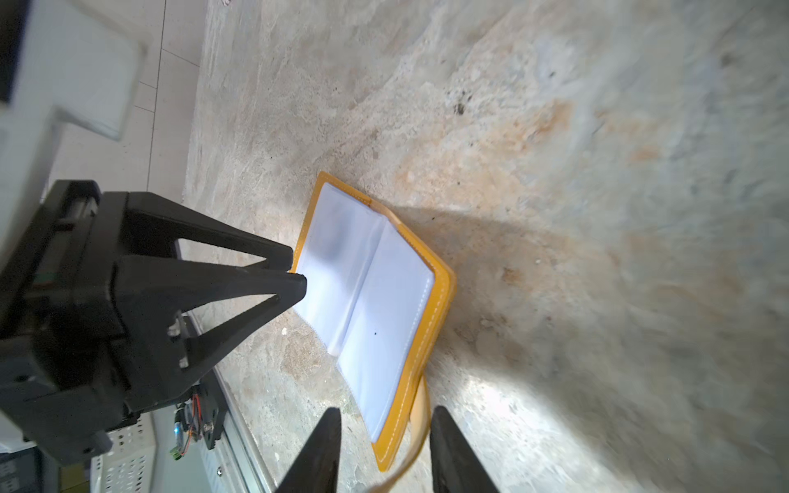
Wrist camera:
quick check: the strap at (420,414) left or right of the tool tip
right
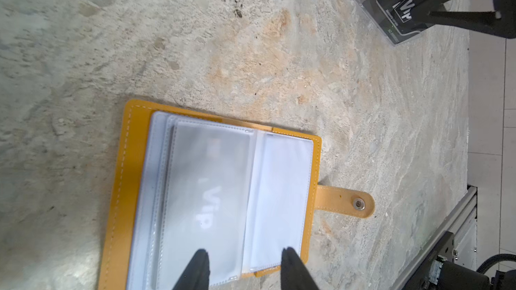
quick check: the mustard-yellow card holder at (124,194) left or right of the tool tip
left
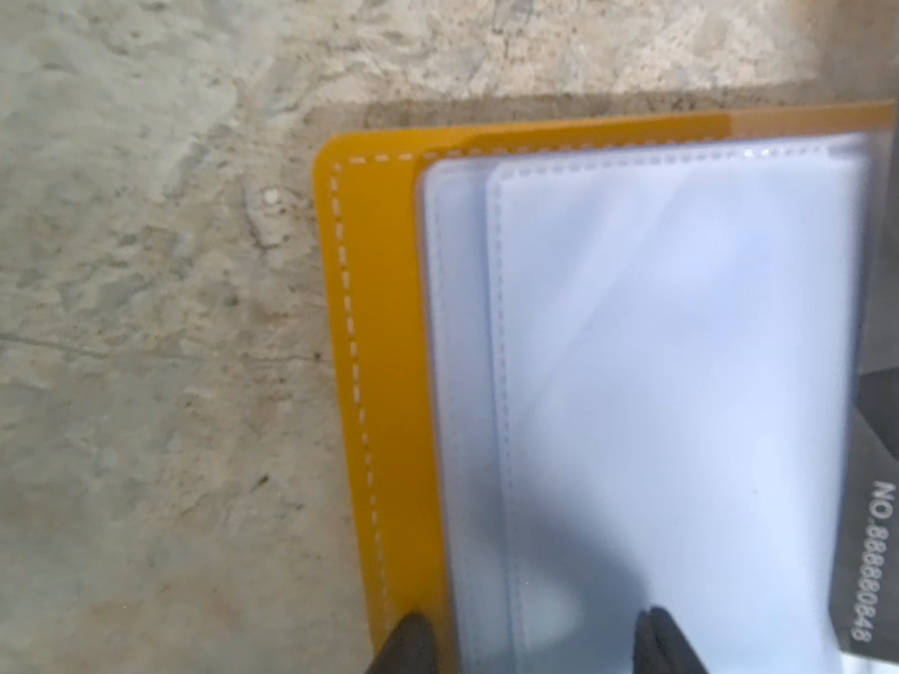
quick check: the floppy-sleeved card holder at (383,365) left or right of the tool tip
left
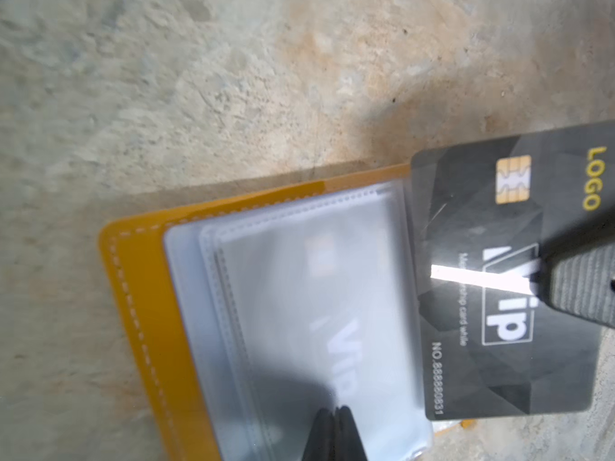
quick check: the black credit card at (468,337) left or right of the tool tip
right
